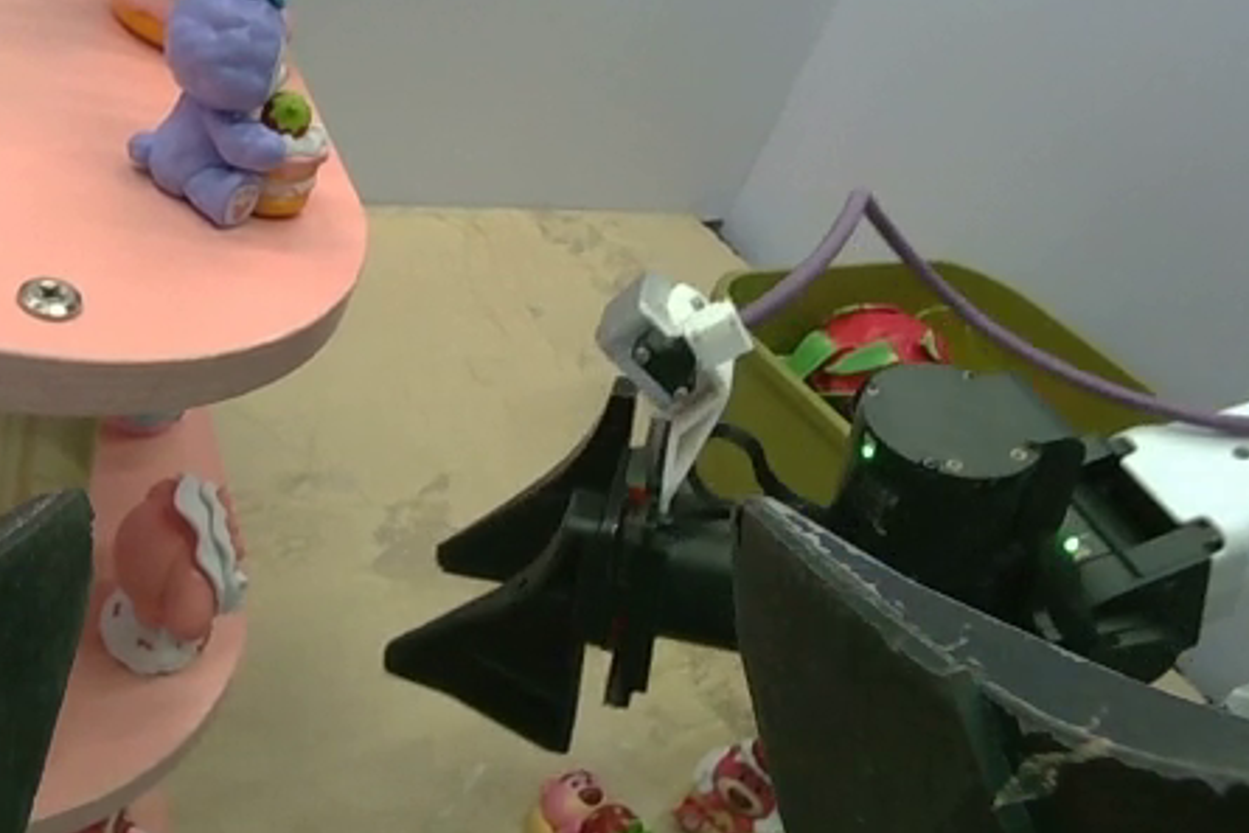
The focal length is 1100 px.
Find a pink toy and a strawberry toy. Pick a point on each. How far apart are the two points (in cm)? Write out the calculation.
Pink toy: pixel (178, 562), depth ≈ 33.5 cm
Strawberry toy: pixel (863, 340), depth ≈ 85.1 cm
Offset across the image ≈ 40.3 cm
Depth offset = 85.1 - 33.5 = 51.6 cm
Straight-line distance = sqrt(offset across the image^2 + depth offset^2) = sqrt(40.3^2 + 51.6^2) = 65.5 cm
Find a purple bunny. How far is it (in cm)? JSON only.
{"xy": [209, 155], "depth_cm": 27.3}
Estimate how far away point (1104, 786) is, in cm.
6.4
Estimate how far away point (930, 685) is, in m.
0.086
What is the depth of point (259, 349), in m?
0.245
